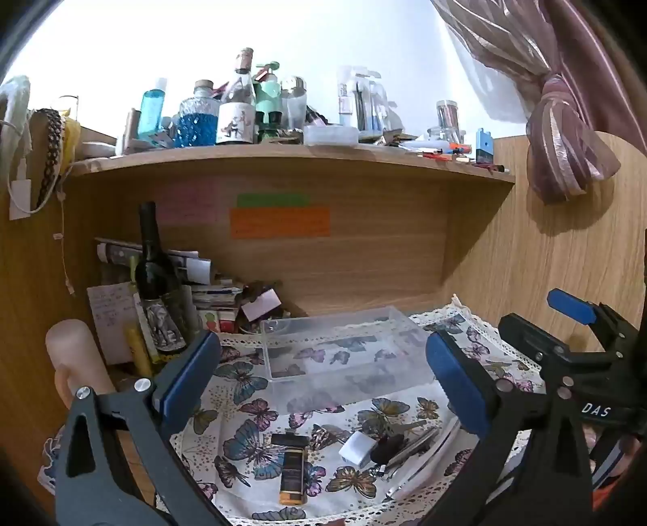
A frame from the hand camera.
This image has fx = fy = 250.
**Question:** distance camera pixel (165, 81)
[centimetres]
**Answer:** 28.0 cm

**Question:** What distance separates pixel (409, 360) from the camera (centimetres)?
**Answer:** 31.5 cm

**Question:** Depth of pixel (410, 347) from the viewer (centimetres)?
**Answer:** 40.7 cm

